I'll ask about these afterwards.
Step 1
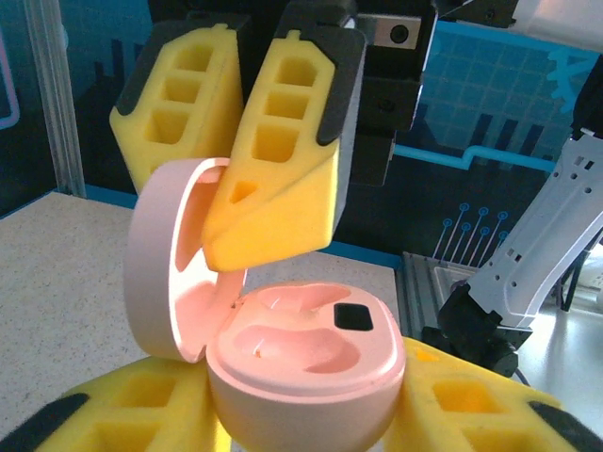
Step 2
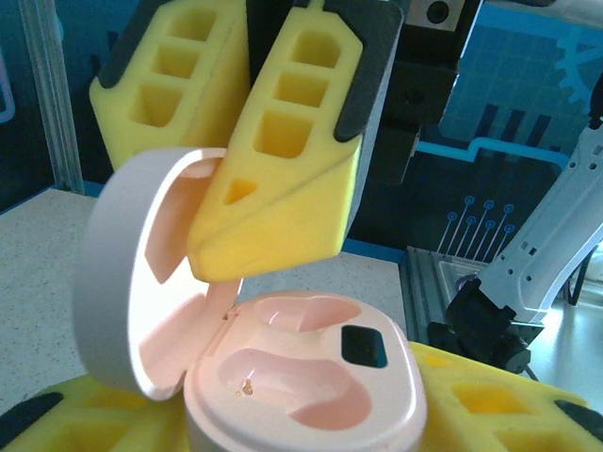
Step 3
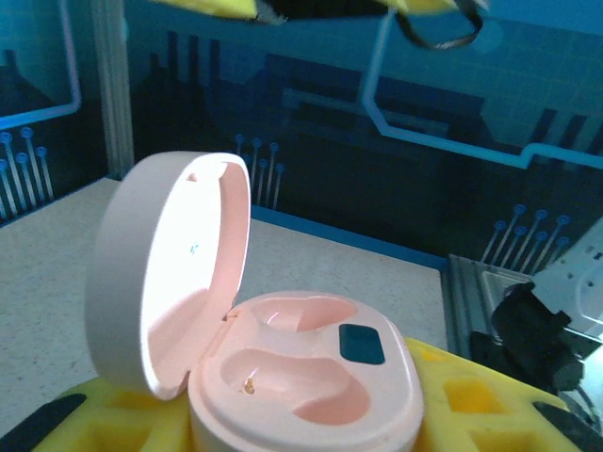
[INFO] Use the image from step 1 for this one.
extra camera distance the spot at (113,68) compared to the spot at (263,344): 59.5 centimeters
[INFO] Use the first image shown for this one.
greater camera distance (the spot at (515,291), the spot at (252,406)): the spot at (515,291)
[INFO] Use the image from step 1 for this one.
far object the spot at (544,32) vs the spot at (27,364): the spot at (27,364)
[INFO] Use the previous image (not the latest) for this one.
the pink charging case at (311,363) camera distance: 6.3 centimeters
